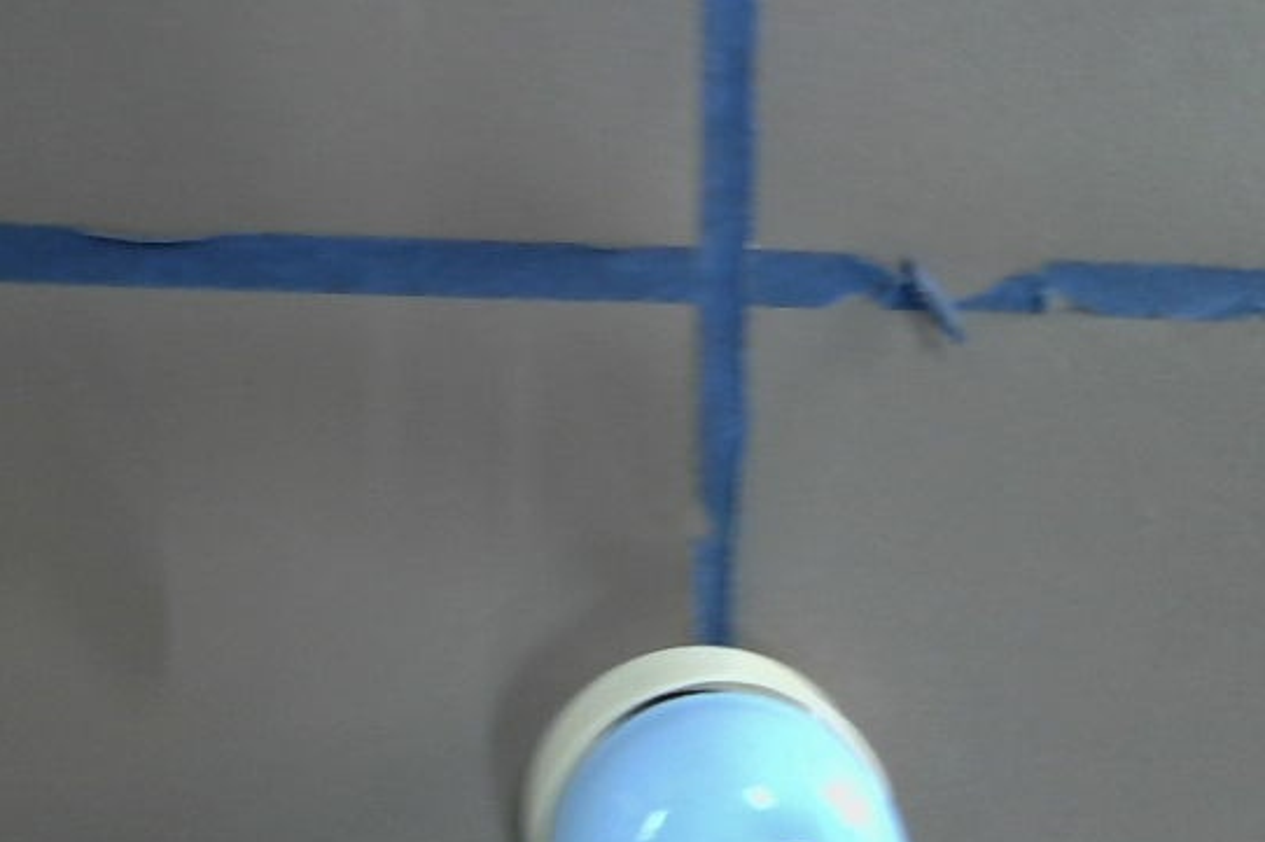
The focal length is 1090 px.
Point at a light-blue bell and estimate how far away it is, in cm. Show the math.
Pixel: (701, 780)
Edges: (530, 776), (883, 776)
Size in the image = 883 - 530 = 353 px
Real size: about 5.9 cm
Distance = focal length * real size / size in the image = 1090 * 5.9 / 353 = 18.2 cm
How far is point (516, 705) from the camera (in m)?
0.197
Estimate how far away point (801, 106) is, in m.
0.192
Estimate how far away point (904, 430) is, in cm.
19.8
